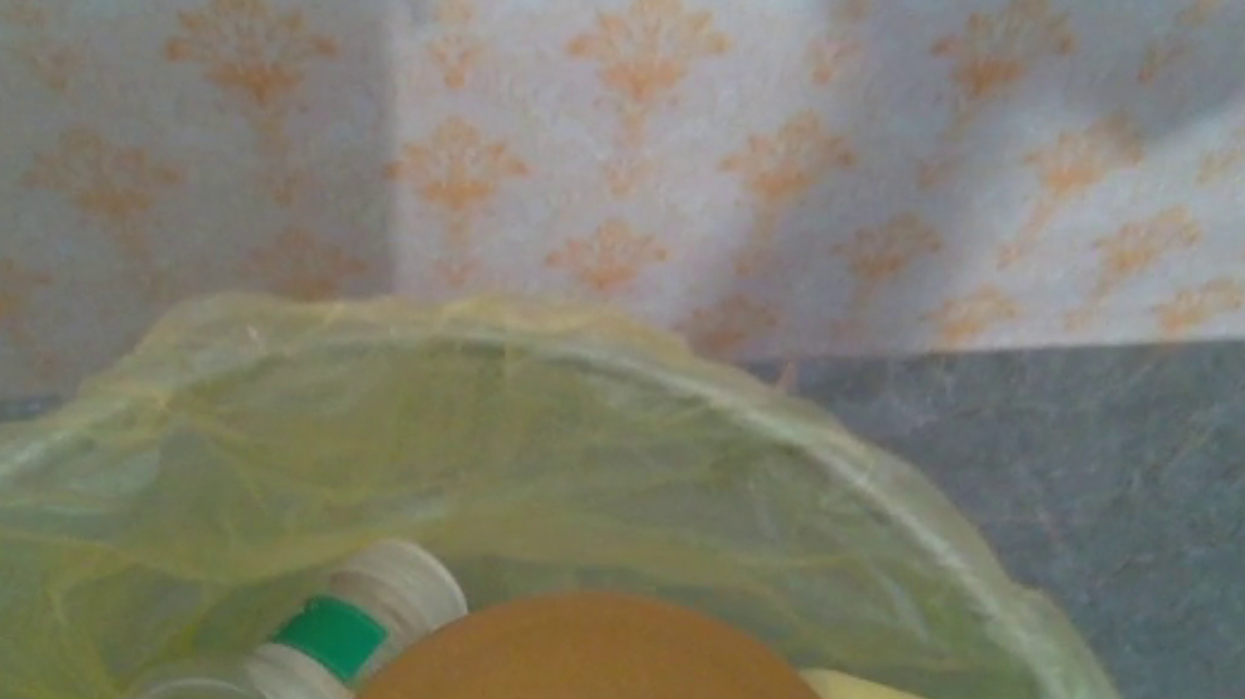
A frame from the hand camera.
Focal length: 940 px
- The green cap — how wide is it in reality in m?
- 0.016 m
- Depth of the green cap from the viewer in m?
- 0.242 m
- how far away is the yellow bag from the camera in this shot
Report lengths in m.
- 0.225 m
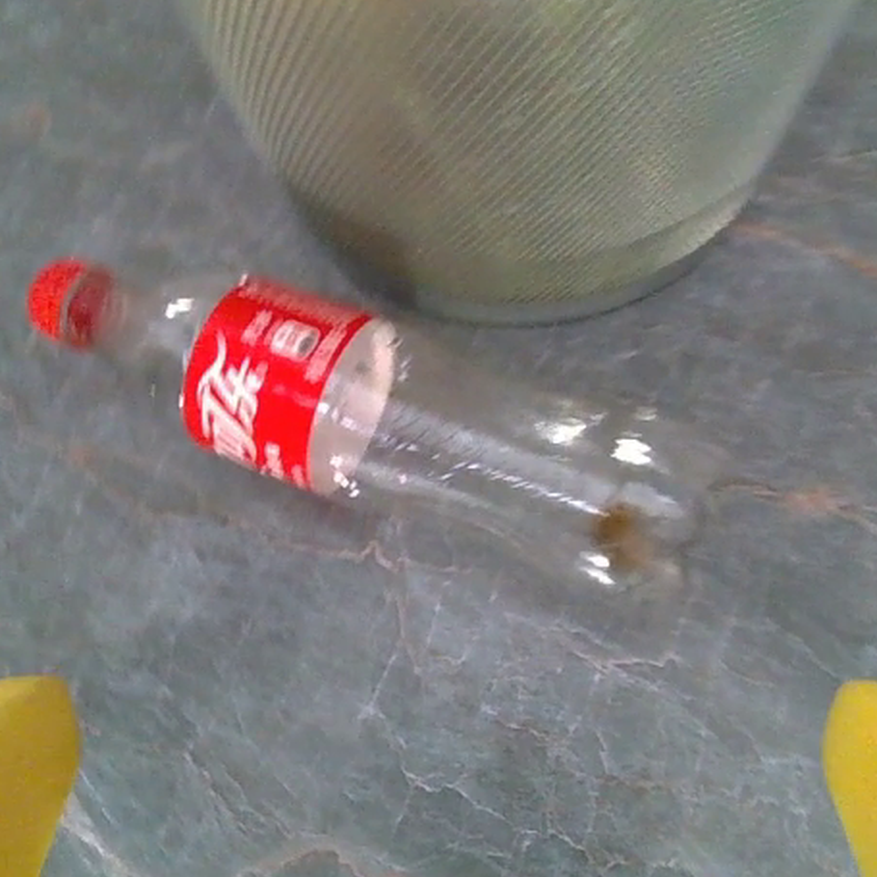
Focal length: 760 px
- The bottle — how wide is it in reality in m?
- 0.061 m
- Depth of the bottle from the viewer in m?
- 0.222 m
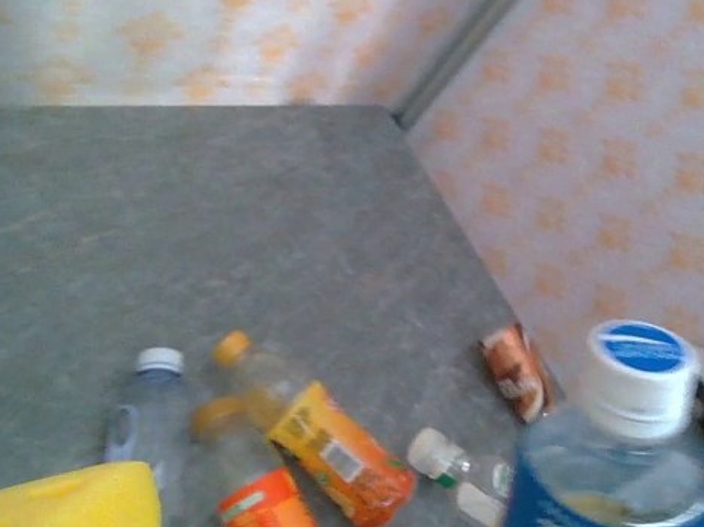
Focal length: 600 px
- The orange-label bottle at (x=361, y=476) — how wide is it in reality in m?
- 0.055 m
- Depth of the orange-label bottle at (x=361, y=476) from the viewer in m?
- 0.487 m
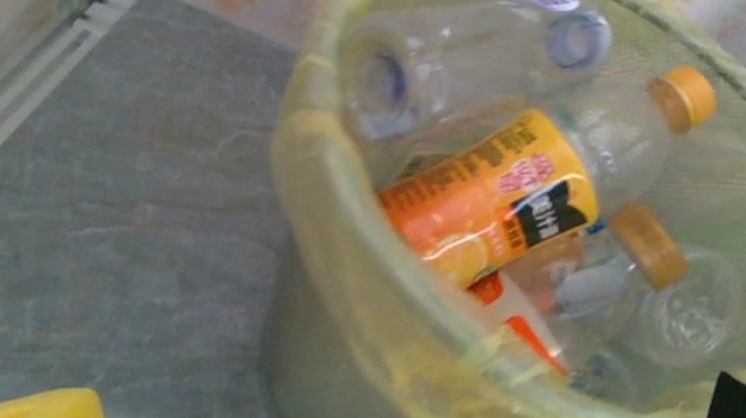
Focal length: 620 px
- The orange cap at (x=639, y=230) — how wide is it in reality in m?
- 0.018 m
- Depth of the orange cap at (x=639, y=230) from the viewer in m?
- 0.275 m
